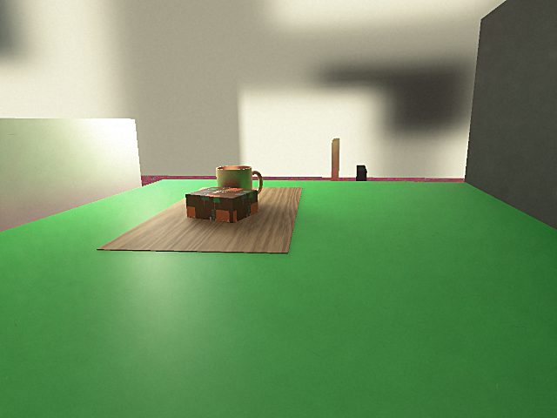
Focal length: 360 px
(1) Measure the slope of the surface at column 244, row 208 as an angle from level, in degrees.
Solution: 90°
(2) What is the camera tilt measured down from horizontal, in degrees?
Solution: 14°
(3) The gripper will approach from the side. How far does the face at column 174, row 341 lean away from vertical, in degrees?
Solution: 90°
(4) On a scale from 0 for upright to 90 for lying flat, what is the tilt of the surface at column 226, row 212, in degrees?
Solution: 0°
